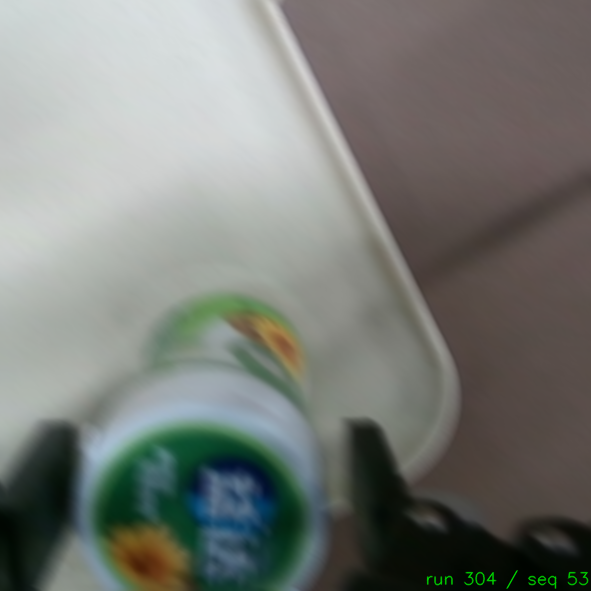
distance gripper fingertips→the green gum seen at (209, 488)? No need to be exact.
21 mm
